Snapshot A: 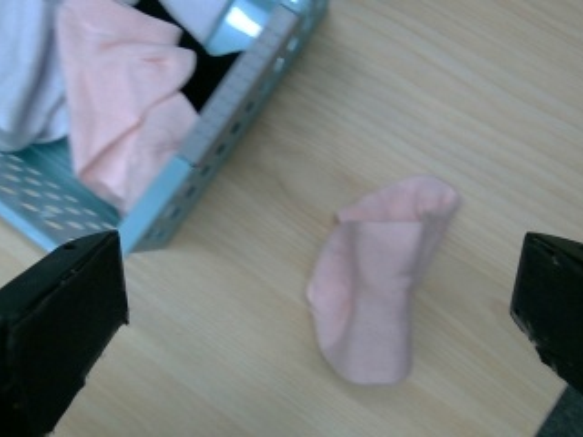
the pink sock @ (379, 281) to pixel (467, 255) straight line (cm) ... 5.4
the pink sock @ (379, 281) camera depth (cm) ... 24.0
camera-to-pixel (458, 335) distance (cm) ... 23.5
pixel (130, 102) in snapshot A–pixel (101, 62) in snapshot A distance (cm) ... 2.8
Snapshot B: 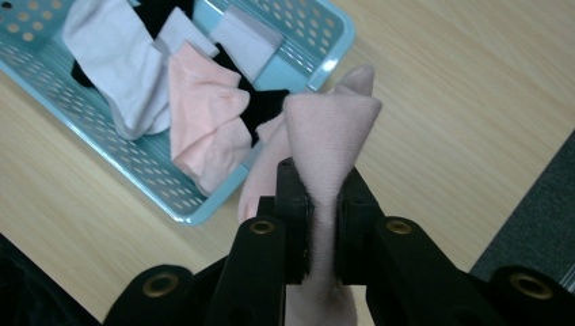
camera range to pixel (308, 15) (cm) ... 26.3
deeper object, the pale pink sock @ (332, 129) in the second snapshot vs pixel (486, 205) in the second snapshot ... pixel (486, 205) in the second snapshot
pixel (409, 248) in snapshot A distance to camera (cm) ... 24.0
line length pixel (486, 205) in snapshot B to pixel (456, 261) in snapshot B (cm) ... 6.5
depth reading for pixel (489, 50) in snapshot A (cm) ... 24.5
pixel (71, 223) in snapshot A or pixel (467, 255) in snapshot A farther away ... pixel (467, 255) in snapshot A
